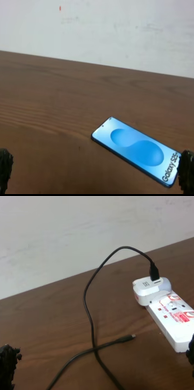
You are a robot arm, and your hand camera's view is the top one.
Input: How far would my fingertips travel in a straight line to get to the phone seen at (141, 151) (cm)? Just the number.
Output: 23.7
